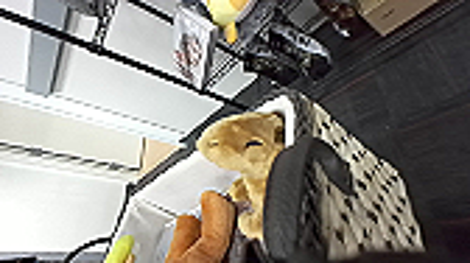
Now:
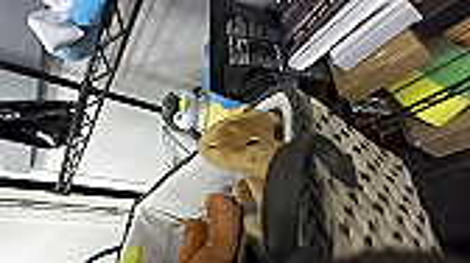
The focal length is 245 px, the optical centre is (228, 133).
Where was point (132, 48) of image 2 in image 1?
out of view
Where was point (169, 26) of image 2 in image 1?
out of view
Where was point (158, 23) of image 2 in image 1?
out of view
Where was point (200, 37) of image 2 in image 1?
out of view
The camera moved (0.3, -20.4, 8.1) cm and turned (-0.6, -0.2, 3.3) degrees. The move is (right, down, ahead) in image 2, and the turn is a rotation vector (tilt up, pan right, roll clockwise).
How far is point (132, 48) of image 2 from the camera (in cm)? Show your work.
Match in image 1: out of view, so can't triangulate
Depth ≈ 65.6 cm
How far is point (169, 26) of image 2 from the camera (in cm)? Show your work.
Match in image 1: out of view, so can't triangulate
Depth ≈ 61.3 cm
